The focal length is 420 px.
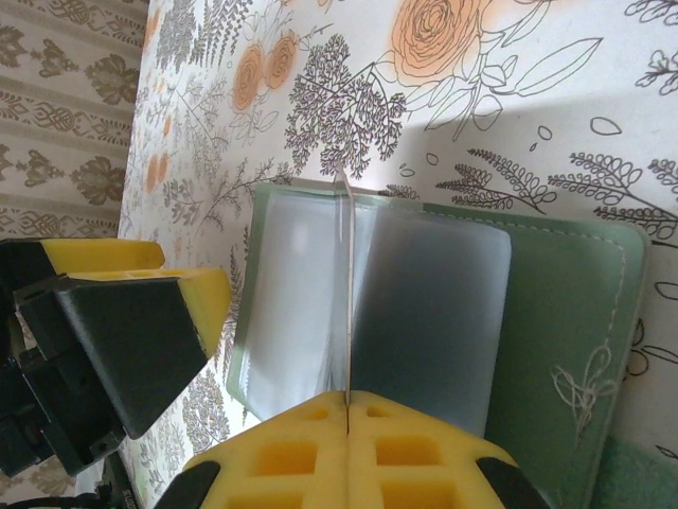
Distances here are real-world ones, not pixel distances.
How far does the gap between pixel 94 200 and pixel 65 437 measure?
0.527 meters

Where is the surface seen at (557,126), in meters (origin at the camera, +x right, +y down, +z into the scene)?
(0.051, -0.030, 0.096)

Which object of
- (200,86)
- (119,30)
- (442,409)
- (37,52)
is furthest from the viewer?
(119,30)

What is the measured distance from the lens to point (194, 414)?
260 millimetres

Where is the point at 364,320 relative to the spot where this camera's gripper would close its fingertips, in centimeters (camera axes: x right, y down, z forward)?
(0.6, -1.6, 3.0)

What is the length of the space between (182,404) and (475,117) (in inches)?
10.18

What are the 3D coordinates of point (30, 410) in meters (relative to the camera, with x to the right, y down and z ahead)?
(-0.110, 0.055, 0.144)

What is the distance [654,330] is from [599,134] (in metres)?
0.042

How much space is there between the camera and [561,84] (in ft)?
0.317

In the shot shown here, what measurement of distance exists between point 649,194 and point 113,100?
0.655m

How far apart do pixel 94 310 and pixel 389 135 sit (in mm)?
113

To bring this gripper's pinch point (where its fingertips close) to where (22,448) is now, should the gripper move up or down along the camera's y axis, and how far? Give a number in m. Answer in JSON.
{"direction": "down", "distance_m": 0.032}

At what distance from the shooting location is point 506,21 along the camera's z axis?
11.0 cm

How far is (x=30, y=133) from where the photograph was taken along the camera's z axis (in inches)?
20.58

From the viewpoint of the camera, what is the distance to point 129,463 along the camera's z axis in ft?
1.226

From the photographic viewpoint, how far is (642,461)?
0.255 ft

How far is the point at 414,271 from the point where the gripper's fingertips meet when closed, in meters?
0.042

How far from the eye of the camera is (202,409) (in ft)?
0.819

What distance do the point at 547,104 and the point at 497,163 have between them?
1.8 cm

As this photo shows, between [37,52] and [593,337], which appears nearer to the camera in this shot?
[593,337]

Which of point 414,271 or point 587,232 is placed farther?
point 414,271

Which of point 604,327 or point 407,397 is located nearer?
point 604,327

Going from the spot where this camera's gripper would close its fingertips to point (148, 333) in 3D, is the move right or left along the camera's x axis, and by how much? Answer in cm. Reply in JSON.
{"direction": "left", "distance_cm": 6.9}

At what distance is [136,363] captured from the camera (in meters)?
0.143

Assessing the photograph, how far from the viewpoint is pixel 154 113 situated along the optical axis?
435mm

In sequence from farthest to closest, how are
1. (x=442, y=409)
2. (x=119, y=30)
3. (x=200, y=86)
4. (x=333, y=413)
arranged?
(x=119, y=30) > (x=200, y=86) > (x=442, y=409) > (x=333, y=413)

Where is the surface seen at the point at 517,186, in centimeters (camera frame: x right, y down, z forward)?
(4.4, -1.7, 10.3)
